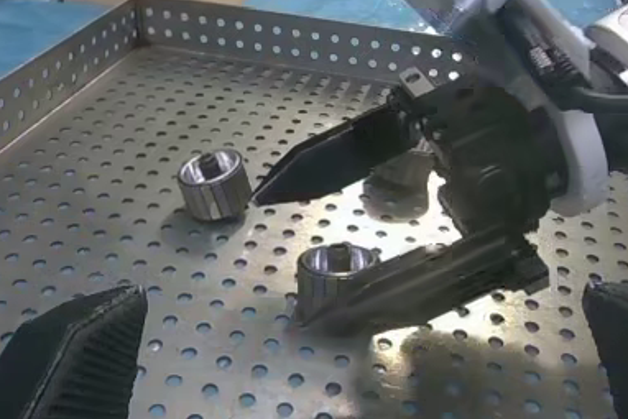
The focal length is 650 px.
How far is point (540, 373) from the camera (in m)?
0.251
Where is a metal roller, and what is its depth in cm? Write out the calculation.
Position in the image: (216, 186)
Edge pixels: (206, 153), (223, 220)
Size in the image = √((223 - 206)² + (220 - 153)²) = 69 px
Real size ≈ 3.6 cm
Depth = focal length × real size / size in the image = 650 × 3.6 / 69 = 33.9 cm
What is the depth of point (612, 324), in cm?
9.4
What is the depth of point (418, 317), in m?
0.239
